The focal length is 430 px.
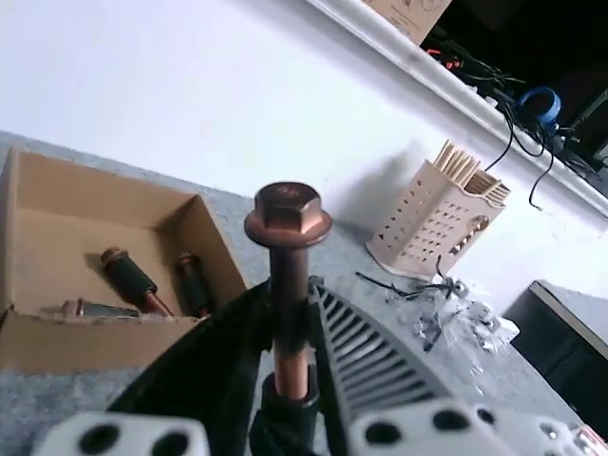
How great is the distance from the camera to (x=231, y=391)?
0.282 feet

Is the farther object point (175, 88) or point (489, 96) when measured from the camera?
point (489, 96)

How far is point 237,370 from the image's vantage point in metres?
0.092

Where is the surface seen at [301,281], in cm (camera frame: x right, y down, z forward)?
(-0.1, 1.4, 11.0)

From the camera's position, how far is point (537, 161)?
2.471 ft

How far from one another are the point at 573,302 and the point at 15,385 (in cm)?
129.8

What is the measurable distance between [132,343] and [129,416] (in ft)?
0.619

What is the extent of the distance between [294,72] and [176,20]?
0.138 metres

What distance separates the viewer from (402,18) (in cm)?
51.9

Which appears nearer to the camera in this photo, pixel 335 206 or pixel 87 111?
pixel 87 111

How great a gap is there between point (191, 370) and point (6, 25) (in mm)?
392

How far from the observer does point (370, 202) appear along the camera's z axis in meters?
0.678

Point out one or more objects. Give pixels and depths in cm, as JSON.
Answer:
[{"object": "bolt", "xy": [288, 275], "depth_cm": 10.7}]

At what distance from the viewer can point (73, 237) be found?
1.075ft

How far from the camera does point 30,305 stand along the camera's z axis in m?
0.259

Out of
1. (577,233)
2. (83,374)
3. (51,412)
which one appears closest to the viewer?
(51,412)

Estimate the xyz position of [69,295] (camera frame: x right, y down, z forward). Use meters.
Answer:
(-0.153, 0.044, 0.282)

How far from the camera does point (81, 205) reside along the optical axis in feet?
1.127
